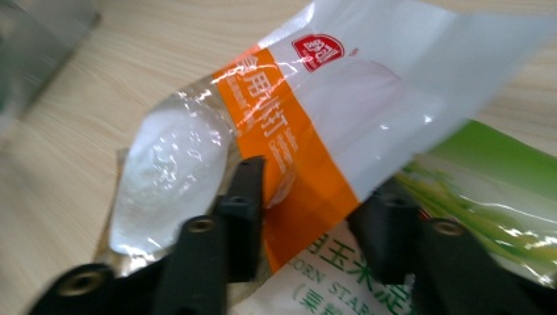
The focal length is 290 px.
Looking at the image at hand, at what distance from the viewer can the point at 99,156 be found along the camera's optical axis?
9.16 inches

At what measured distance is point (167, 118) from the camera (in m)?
0.159

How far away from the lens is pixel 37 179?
0.253 meters

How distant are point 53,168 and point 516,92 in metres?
0.335

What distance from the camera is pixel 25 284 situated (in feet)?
0.677

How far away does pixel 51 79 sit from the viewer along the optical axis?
31.6 centimetres

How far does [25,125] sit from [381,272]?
0.376m

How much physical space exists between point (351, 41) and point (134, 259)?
5.96 inches

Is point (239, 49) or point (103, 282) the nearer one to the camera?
point (103, 282)

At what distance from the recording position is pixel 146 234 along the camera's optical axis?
5.30 inches

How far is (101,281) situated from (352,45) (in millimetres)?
148

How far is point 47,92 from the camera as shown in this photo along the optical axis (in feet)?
1.017

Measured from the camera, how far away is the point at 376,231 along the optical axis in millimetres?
74

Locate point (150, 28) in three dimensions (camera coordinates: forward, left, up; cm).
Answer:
(28.1, 12.7, 12.8)

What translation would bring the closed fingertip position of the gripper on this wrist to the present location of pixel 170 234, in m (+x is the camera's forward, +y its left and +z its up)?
(0.006, 0.054, -0.026)

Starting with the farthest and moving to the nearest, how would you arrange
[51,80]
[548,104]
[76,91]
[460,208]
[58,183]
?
1. [51,80]
2. [76,91]
3. [58,183]
4. [548,104]
5. [460,208]

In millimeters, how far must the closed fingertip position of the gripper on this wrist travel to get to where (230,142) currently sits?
42

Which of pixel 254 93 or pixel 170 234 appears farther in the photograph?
pixel 254 93

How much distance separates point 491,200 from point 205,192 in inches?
4.33

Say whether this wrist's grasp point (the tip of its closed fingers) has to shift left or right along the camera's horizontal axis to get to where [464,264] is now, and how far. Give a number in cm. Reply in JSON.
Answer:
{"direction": "right", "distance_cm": 2.8}

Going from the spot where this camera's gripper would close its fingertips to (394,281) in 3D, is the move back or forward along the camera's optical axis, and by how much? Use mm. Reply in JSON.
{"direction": "back", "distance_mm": 38}

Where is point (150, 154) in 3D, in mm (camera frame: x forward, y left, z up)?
(155, 70, 2)

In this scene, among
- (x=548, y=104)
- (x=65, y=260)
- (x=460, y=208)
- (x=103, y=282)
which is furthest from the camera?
(x=65, y=260)

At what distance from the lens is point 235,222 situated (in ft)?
0.233

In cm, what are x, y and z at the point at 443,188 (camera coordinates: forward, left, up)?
(10.2, -5.9, -1.1)

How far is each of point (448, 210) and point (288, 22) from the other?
134 millimetres

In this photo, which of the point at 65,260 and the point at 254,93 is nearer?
the point at 254,93
